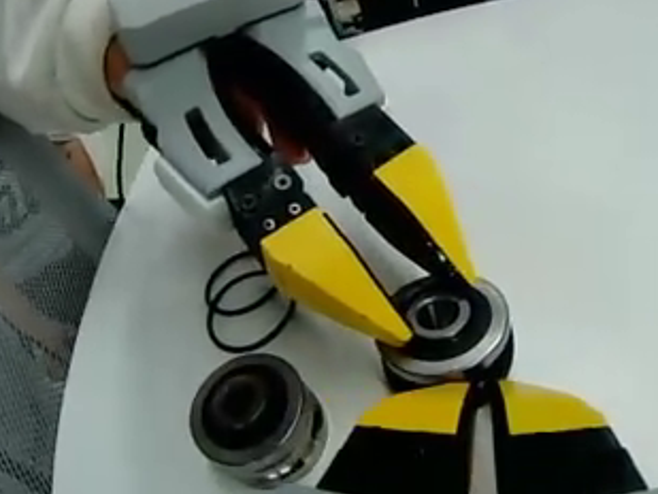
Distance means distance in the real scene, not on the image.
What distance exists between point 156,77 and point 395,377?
0.129 meters

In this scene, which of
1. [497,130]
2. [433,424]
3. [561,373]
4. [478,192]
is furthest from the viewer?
[497,130]

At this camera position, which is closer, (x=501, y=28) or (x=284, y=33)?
(x=284, y=33)

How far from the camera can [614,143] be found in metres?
0.196

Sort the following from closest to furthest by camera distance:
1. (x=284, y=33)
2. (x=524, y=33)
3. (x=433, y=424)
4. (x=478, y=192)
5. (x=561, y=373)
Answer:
1. (x=433, y=424)
2. (x=561, y=373)
3. (x=284, y=33)
4. (x=478, y=192)
5. (x=524, y=33)

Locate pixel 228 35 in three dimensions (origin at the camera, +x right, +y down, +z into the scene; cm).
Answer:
(-4.4, -7.9, 16.1)

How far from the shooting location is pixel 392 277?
0.180 m

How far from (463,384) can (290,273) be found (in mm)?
56

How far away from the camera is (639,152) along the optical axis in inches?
7.23

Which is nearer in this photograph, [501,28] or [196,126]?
[196,126]

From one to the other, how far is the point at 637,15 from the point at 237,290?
19.11 inches

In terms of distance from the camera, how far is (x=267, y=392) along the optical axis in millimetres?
131

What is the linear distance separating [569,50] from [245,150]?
0.324 metres

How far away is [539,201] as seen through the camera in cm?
18.5

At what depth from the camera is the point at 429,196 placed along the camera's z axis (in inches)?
5.48

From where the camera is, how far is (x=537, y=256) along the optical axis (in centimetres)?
16.0

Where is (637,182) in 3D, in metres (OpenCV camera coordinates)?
(0.138, -0.026, 0.168)

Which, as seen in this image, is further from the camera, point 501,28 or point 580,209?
point 501,28

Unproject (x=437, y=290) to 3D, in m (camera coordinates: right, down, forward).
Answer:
(0.033, 0.014, 0.137)

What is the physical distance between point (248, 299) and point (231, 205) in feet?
0.246

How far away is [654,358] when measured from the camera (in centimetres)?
10.7

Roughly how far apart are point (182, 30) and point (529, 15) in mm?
466

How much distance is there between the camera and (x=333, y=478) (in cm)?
7.5
